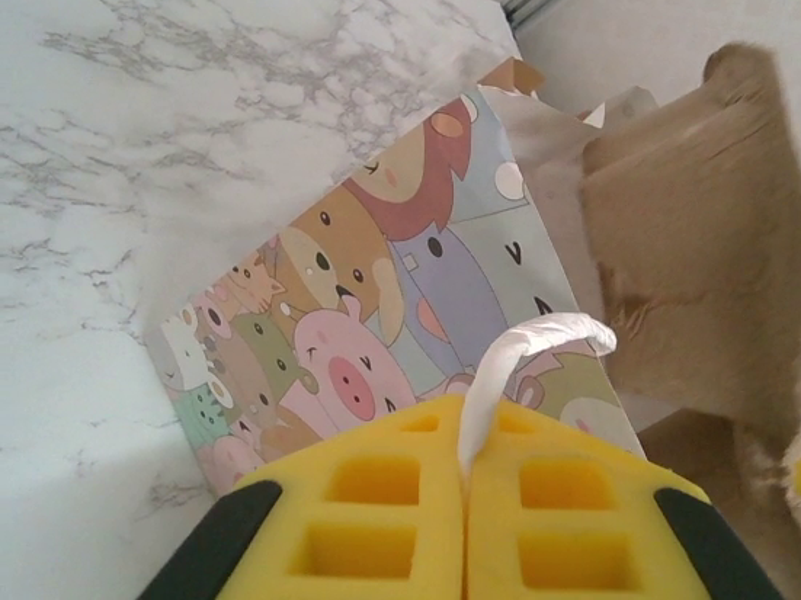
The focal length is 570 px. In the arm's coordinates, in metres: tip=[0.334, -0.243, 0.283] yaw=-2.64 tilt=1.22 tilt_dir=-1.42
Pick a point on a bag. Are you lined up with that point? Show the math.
Bag: at (385, 297)
Spot straight below the gripper: (65, 531)
Gap right in the picture ≈ 0.022 m
Gap up in the picture ≈ 0.054 m
Picture right, in the arm's axes = (cos(yaw), sin(yaw)) = (cos(-2.64), sin(-2.64)) = (-0.877, -0.481)
Picture up, in the arm's axes = (-sin(yaw), cos(yaw)) = (0.481, -0.877)
Move = gap right × picture right + gap up × picture up = 0.022 × (-0.877, -0.481) + 0.054 × (0.481, -0.877) = (0.007, -0.058) m
New position = tip + move = (0.334, -0.243) + (0.007, -0.058) = (0.341, -0.301) m
Length of the move = √(0.007² + (-0.058)²) = 0.058 m
Lined up (within 0.02 m)? 0.058 ≥ 0.02, so no
